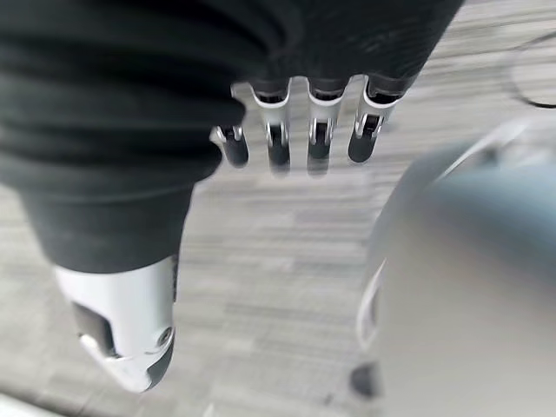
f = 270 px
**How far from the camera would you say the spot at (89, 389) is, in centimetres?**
roughly 73.5 cm

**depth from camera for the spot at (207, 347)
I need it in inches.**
roughly 25.5 in

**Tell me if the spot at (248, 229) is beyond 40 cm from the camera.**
yes

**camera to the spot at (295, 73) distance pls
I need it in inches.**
roughly 3.6 in

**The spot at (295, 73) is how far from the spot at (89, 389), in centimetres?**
roughly 94.7 cm

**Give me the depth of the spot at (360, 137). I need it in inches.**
roughly 6.4 in

